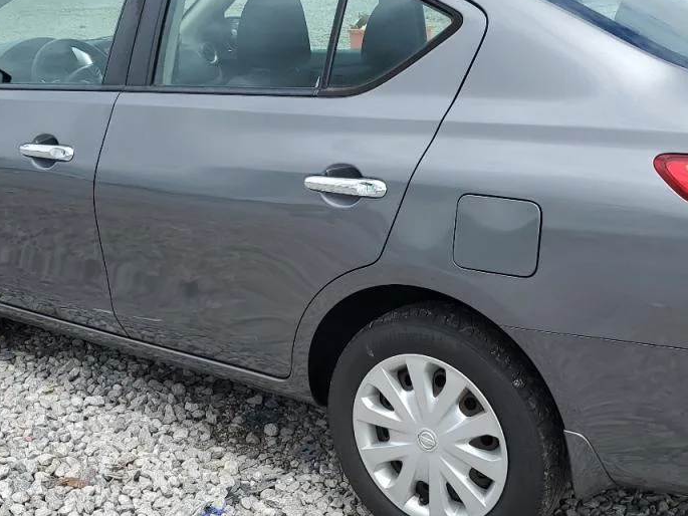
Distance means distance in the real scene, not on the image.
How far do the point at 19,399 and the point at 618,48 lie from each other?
2.63m

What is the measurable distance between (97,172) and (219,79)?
50 cm

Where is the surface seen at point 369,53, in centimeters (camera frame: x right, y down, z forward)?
(7, -55, 282)

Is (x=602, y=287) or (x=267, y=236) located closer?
(x=602, y=287)

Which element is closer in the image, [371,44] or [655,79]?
[655,79]

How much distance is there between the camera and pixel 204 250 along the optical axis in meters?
3.10

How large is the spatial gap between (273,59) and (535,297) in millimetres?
1152

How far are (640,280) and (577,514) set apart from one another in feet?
3.57

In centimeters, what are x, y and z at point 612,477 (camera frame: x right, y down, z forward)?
(65, 53, 250)

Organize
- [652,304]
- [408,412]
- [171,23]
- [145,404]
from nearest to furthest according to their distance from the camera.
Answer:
[652,304], [408,412], [171,23], [145,404]

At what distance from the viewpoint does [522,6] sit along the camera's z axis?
8.57 ft

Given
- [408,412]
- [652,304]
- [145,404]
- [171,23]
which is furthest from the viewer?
[145,404]

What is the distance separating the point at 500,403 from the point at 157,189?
1245 mm

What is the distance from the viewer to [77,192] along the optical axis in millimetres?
3374

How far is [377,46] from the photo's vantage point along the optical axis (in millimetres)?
2819

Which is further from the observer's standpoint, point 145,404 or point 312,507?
point 145,404

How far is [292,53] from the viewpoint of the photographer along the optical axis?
10.1 ft

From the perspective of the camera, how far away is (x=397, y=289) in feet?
9.00

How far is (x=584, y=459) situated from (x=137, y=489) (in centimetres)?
151

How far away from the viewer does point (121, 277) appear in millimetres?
3371

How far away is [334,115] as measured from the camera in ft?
9.23

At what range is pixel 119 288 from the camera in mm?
3398

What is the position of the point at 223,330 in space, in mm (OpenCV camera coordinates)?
(-363, 220, 3177)
